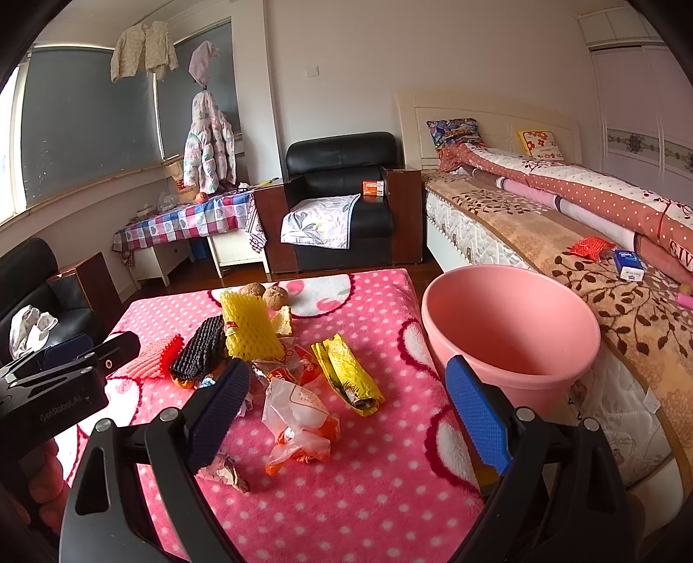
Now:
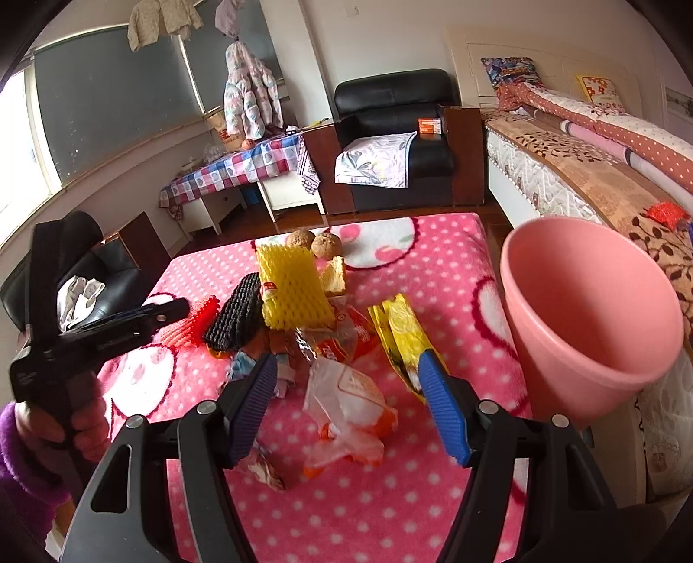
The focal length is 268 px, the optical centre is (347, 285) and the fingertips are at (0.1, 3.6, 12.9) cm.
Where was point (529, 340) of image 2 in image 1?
[446, 362]
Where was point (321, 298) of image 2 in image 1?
[273, 337]
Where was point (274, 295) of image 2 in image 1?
[236, 332]
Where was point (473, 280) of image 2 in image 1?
[399, 322]
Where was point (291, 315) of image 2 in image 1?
[249, 349]
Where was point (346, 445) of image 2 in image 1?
[300, 442]
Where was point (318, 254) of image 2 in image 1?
[268, 305]
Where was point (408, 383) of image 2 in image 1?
[347, 400]
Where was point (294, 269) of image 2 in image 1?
[250, 313]
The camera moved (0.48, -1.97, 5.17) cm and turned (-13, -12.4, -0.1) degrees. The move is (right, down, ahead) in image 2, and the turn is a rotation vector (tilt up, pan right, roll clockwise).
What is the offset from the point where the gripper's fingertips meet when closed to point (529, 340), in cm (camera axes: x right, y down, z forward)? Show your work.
Match in image 1: (446, 362)
Lens distortion: noticeable, but triangulation still works here
With the camera's turn undone = (446, 362) rotated by (13, 12.4, 0.1) degrees = (513, 304)
Shift in y = 304 - 340 = -36 px
Pixels from centre = 304 - 285 = 19 px
Depth = (focal length * move down - pixels from centre * move ahead) / shift = (268 * (-1.97) - 19 * 5.17) / (-36) = (-527.96 - 98.23) / (-36) = -626.19 / (-36) = 17.4 cm
Right of the camera ≈ 14.4 cm
Down from the camera ≈ 4.4 cm
From the fingertips = (right, down, depth) - fingertips = (14.4, 4.4, 17.4) - (0.1, 3.6, 12.9) = (14.3, 0.8, 4.5) cm
Is that point where the fingertips would close? no
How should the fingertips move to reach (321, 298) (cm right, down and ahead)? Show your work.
Match in image 1: (273, 337)
Lens distortion: too large to triangulate
Depth ≈ 22.2 cm
Right of the camera = (x - centre x) * depth / focal length = (321 - 347) * 22.2 / 268 = -2.2 cm
Down from the camera = (y - centre y) * depth / focal length = (298 - 285) * 22.2 / 268 = 1.1 cm
From the fingertips = (right, down, depth) - fingertips = (-2.2, 1.1, 22.2) - (0.1, 3.6, 12.9) = (-2.3, -2.5, 9.3) cm
Is that point where the fingertips would close? no
